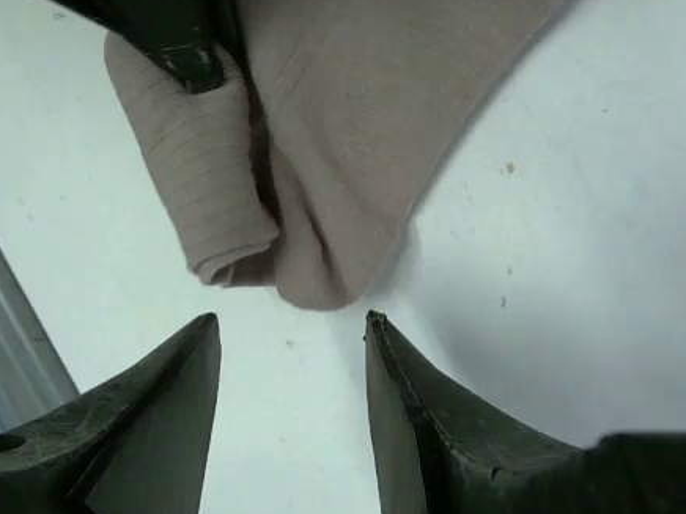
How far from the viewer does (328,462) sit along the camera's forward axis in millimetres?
239

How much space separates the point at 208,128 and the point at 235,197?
2.2 cm

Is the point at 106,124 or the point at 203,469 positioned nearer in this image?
the point at 203,469

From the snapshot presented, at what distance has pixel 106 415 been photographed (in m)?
0.085

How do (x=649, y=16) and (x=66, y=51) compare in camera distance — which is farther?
(x=66, y=51)

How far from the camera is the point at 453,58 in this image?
166 mm

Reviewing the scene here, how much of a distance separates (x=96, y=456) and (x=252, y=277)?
0.420 ft

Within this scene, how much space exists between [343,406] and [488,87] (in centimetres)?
12.2

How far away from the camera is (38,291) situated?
0.936ft

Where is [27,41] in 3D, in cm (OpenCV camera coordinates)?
(-12.3, -8.4, 23.3)

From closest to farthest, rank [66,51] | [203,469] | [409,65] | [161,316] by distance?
[203,469], [409,65], [66,51], [161,316]

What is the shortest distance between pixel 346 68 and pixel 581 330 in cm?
10.0

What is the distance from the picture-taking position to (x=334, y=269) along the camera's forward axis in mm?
193

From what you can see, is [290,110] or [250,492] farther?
[250,492]

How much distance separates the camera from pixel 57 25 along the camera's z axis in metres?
0.224

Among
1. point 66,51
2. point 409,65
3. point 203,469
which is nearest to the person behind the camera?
point 203,469

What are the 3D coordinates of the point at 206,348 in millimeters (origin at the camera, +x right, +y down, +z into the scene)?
(-29, 20, 132)

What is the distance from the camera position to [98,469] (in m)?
0.068

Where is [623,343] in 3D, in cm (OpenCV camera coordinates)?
(7.7, 2.4, 17.3)

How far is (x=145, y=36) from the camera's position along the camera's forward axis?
0.166m

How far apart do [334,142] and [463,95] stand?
1.62 inches

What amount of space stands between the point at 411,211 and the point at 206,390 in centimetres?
8.5

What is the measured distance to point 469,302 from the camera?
189mm
